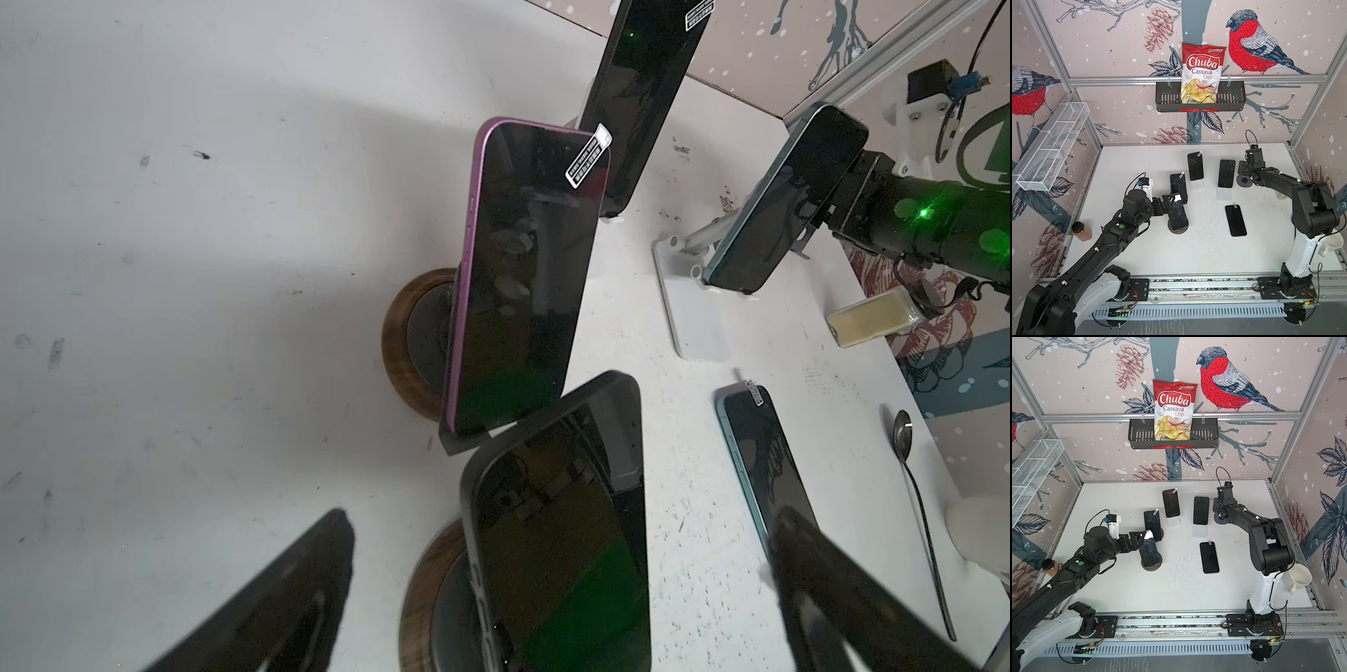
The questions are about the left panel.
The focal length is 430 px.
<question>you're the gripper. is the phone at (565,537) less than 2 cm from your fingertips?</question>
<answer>no</answer>
